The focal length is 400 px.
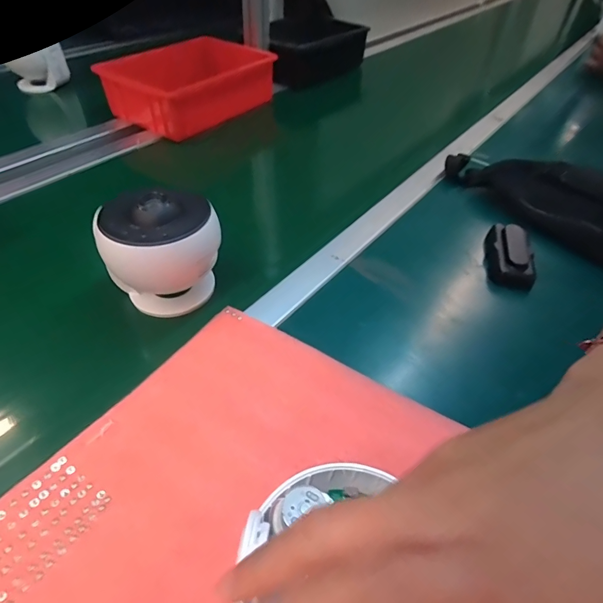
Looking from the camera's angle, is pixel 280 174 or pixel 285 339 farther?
pixel 280 174

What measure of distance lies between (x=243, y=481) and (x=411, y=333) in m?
0.23

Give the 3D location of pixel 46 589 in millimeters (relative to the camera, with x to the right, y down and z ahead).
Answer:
(-163, 184, 254)

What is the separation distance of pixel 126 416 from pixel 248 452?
0.11 m

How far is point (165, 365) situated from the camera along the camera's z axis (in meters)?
0.37

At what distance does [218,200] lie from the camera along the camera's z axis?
1.03m

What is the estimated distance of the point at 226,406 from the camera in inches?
13.33

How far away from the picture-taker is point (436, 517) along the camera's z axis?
0.356ft

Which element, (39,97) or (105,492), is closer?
(105,492)

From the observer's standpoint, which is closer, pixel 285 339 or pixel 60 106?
pixel 285 339

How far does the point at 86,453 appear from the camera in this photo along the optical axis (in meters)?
0.31

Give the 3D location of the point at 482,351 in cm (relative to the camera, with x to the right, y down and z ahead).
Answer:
(18.4, 5.1, 40.4)

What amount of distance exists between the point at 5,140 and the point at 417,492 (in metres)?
1.09

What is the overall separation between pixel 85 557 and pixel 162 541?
50mm

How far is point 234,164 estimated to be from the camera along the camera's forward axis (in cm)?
100.5

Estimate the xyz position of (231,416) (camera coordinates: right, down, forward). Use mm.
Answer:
(-59, 96, 334)

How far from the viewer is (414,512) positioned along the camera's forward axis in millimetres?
112

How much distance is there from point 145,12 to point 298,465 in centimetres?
254.6

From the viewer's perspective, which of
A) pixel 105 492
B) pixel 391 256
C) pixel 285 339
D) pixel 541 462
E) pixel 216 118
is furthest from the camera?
pixel 216 118

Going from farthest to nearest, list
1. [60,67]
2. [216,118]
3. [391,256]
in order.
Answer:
[60,67]
[216,118]
[391,256]

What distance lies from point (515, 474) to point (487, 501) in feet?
0.04

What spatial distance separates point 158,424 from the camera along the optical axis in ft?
1.07

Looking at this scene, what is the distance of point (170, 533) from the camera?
0.28 metres
